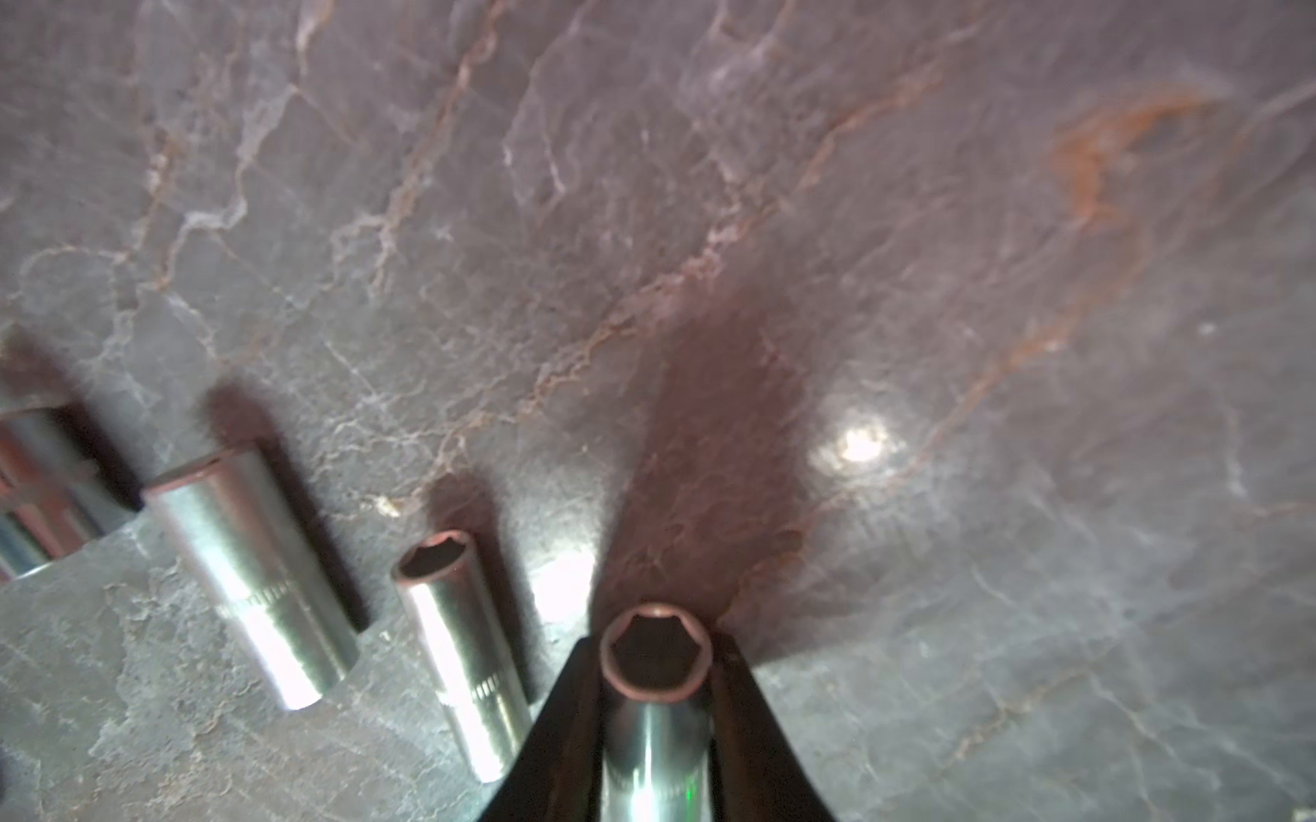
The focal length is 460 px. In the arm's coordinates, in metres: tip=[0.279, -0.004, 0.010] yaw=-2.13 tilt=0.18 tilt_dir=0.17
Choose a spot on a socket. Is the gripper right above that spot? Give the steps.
Socket: at (654, 749)
Where the gripper would land: (652, 668)
Gap right in the picture ≈ 0.002 m
Gap up in the picture ≈ 0.004 m
Picture right, in the arm's axes = (cos(yaw), sin(yaw)) = (cos(-2.13), sin(-2.13)) = (-0.531, -0.848)
Picture up, in the arm's axes = (-sin(yaw), cos(yaw)) = (0.848, -0.531)
Move = gap right × picture right + gap up × picture up = 0.002 × (-0.531, -0.848) + 0.004 × (0.848, -0.531) = (0.002, -0.004) m
Target = tip + move = (0.279, -0.004) + (0.002, -0.004) = (0.281, -0.008) m
Length of the move = √(0.002² + (-0.004)²) = 0.004 m
Lined up (within 0.02 m)? 0.004 < 0.02, so yes
